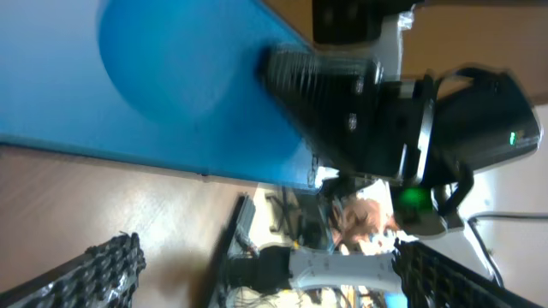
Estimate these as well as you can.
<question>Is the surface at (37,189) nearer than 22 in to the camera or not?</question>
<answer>Yes</answer>
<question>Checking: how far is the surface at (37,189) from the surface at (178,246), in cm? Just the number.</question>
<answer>23.9</answer>
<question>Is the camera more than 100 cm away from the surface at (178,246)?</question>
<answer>No</answer>
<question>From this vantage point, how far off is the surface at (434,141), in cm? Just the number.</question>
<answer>21.9</answer>
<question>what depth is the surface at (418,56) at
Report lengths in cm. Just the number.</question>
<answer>70.8</answer>
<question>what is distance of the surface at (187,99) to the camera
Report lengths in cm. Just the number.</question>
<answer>9.4</answer>
